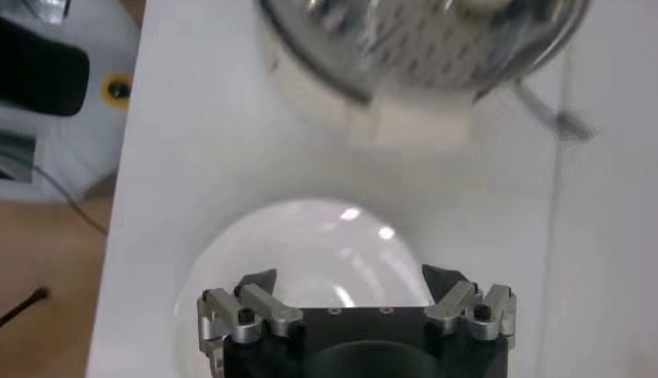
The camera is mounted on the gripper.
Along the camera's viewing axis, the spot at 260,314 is 16.0 cm out.
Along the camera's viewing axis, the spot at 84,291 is 104.6 cm out.
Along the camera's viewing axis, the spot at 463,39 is 34.4 cm out.
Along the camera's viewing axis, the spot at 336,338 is 14.5 cm out.
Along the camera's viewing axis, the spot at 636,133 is 55.8 cm out.
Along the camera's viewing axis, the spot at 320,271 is 44.7 cm out.
